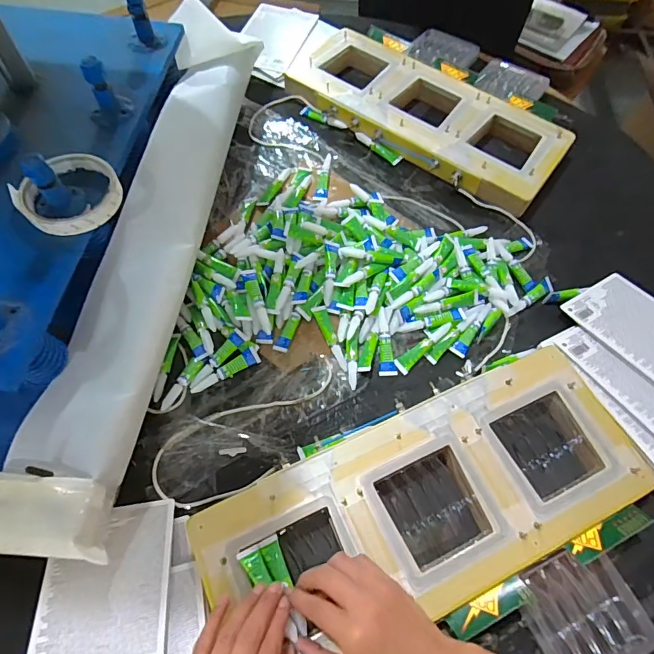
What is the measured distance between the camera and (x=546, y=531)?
411mm

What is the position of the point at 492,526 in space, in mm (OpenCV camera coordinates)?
(154, 185, 417)

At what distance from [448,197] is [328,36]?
14.42 inches

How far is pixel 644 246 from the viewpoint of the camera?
62.4cm

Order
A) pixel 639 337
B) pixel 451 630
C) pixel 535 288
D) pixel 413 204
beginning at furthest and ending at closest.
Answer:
pixel 413 204 → pixel 535 288 → pixel 639 337 → pixel 451 630

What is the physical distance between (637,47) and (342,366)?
243.7 centimetres

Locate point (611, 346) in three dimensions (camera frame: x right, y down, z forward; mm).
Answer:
(325, 22, 513)

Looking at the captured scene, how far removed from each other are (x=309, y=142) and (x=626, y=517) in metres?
0.61

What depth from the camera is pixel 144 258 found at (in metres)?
0.48

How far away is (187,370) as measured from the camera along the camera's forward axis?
502 millimetres

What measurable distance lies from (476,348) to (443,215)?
0.20 metres

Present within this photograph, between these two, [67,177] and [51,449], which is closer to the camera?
[51,449]

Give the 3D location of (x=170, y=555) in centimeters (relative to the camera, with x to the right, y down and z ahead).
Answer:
(-14.5, 21.2, 41.6)

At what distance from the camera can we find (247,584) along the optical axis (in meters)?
0.39

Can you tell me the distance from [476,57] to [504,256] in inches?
15.92

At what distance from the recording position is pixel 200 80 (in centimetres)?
58.8

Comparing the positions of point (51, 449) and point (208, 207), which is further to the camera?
point (208, 207)

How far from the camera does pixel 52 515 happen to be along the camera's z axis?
1.201ft

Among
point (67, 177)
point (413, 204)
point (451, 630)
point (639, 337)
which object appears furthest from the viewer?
point (413, 204)

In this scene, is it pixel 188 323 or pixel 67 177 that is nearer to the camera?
pixel 67 177

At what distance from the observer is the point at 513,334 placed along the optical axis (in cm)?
53.8

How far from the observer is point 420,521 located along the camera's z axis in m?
0.42

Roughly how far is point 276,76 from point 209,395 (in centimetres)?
54.8
